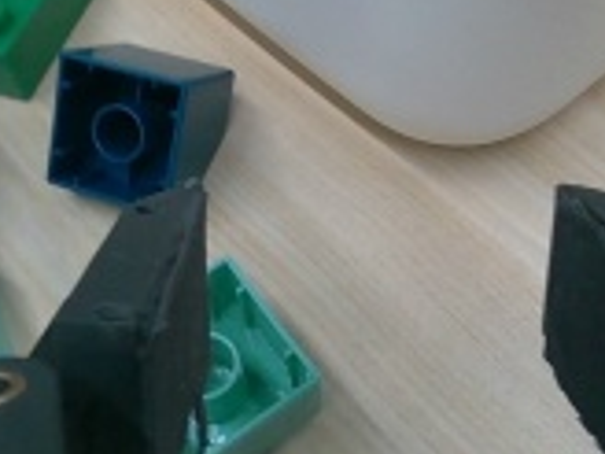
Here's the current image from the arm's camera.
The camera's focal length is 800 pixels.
Query: How far is the surface at (507, 319) to the surface at (134, 326)? A rough figure will do.
Result: 118 mm
Query: what depth is the surface at (507, 319) at
A rough figure will do.
Result: 173 mm
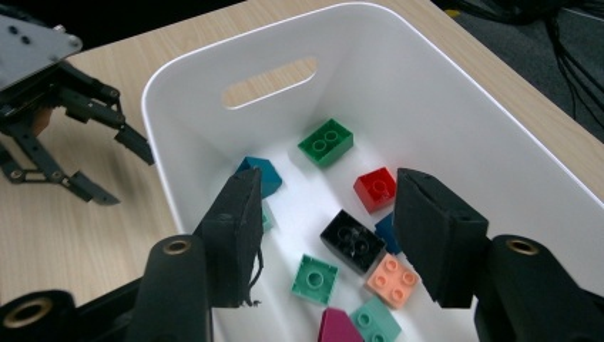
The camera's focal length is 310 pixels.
Query: How far is the surface at (373, 280) to the surface at (154, 43)? A rough figure will do.
Result: 398 mm
Query: what depth is the surface at (178, 49) at
A rough figure will do.
Result: 407 mm
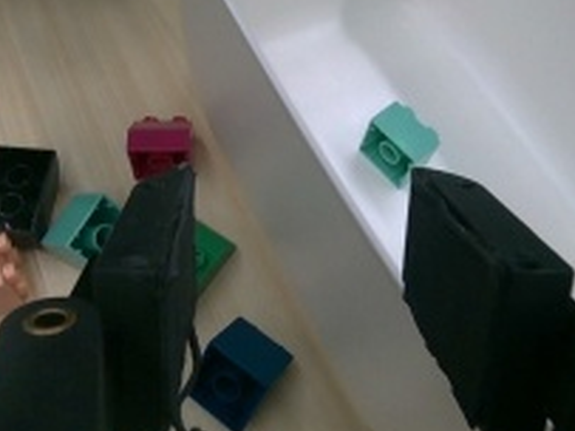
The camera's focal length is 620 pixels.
Query: How far is the surface at (4, 270) to the surface at (247, 290)? A rough figure will do.
Result: 114 mm
Query: what depth is the surface at (4, 270) at
A rough figure will do.
Result: 272 mm
